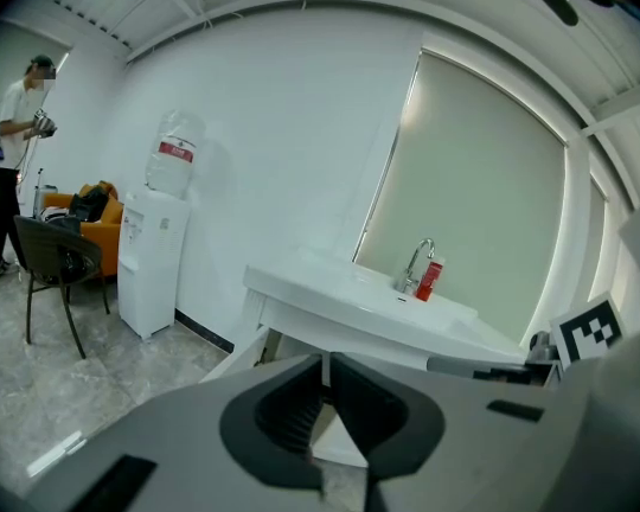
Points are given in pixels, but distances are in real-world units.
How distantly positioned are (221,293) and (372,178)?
3.414ft

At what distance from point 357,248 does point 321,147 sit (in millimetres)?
557

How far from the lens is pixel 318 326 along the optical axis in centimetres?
39.2

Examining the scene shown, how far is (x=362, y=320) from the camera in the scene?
1.149 feet

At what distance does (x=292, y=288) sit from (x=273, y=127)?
0.97m

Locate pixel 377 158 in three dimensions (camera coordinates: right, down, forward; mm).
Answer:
(285, -497, 821)

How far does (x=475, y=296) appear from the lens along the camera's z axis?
0.90 m

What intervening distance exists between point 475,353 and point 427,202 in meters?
0.85

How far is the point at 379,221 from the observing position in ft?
3.19

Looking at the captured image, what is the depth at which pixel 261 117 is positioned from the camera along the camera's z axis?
2.925 ft

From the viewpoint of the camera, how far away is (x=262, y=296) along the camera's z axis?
1.320ft

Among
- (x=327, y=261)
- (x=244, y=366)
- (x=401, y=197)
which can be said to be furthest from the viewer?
(x=401, y=197)

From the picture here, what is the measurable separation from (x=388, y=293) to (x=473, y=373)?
57.9 centimetres

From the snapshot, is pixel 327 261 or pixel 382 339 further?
pixel 327 261

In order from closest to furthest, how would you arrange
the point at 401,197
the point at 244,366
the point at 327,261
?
the point at 244,366, the point at 327,261, the point at 401,197

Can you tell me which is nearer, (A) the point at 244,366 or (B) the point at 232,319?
(A) the point at 244,366

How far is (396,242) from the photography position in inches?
37.82

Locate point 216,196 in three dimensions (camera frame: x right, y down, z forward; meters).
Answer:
(-0.599, -0.351, 0.939)

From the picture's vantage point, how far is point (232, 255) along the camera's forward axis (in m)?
0.94

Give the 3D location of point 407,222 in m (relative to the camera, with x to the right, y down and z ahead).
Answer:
(0.493, -0.196, 0.948)

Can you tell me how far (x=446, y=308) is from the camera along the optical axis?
0.74 meters

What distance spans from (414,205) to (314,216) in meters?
0.58

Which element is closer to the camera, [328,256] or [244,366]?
[244,366]
